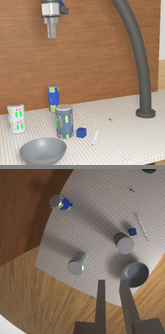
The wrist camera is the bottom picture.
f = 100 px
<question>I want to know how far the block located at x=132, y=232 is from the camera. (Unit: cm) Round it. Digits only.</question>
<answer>40</answer>
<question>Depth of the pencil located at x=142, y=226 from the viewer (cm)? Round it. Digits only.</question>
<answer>40</answer>
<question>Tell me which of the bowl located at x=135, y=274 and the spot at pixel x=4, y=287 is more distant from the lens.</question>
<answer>spot at pixel x=4, y=287</answer>
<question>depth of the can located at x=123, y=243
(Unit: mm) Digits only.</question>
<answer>331</answer>
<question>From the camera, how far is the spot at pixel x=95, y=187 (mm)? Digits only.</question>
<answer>397</answer>
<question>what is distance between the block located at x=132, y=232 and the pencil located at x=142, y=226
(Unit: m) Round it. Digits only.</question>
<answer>0.06</answer>
